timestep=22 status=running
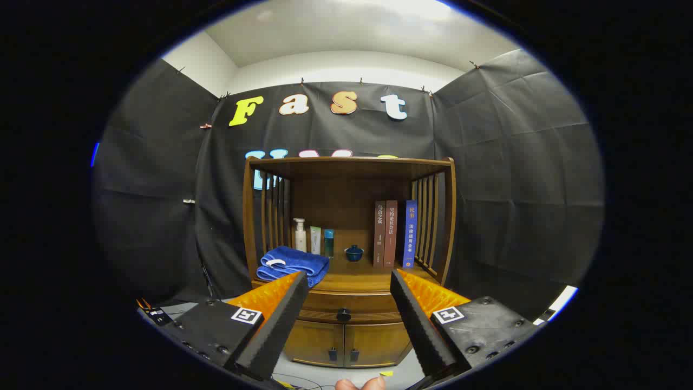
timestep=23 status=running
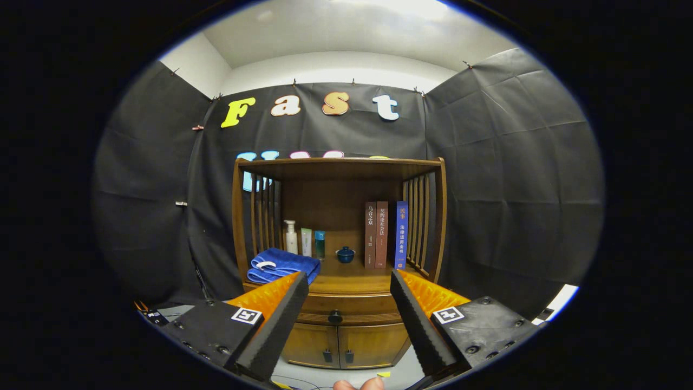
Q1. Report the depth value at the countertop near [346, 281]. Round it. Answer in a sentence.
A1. The distance between the lens and the countertop near [346, 281] is 47 cm.

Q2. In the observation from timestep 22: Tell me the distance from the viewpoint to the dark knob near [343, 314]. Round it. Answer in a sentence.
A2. The distance from the camera to the dark knob near [343, 314] comes out to 35 cm.

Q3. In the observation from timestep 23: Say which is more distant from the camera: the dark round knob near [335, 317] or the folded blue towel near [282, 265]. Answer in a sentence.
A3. In terms of distance to the camera, between the dark round knob near [335, 317] and the folded blue towel near [282, 265] the larger belongs to the folded blue towel.

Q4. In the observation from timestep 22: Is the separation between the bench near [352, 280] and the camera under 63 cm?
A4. yep

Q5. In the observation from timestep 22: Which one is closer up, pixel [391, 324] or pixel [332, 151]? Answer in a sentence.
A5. Comparing how far pixel [391, 324] and pixel [332, 151] are from the camera, the nearer is pixel [391, 324].

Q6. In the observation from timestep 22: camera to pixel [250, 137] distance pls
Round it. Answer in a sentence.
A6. The distance from the camera to pixel [250, 137] comes out to 109 cm.

